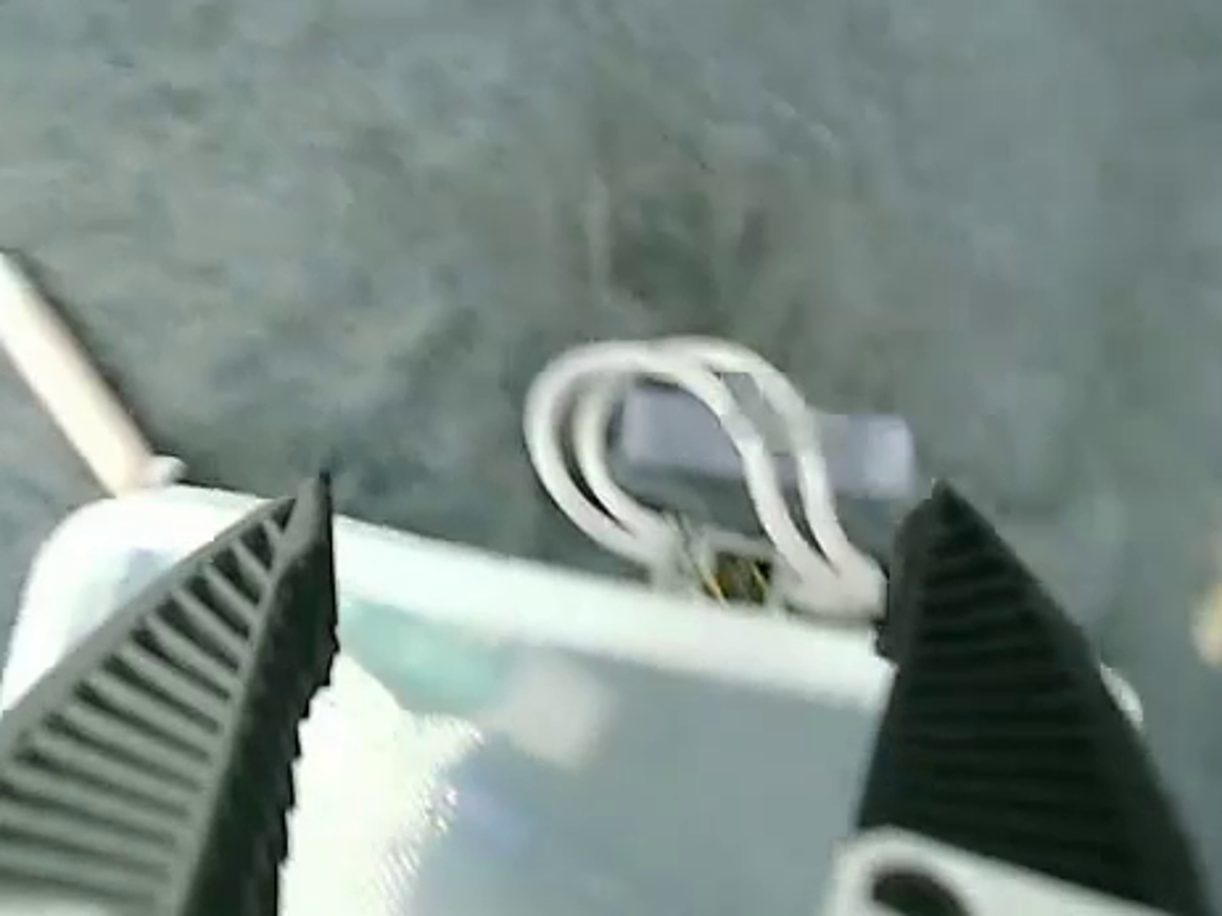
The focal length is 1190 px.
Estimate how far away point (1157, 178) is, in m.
0.274
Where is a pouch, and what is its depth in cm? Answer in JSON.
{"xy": [624, 795], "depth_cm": 25.2}
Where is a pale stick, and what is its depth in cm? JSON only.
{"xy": [59, 373], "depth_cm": 26.0}
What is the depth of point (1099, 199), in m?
0.273
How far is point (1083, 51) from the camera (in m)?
0.279
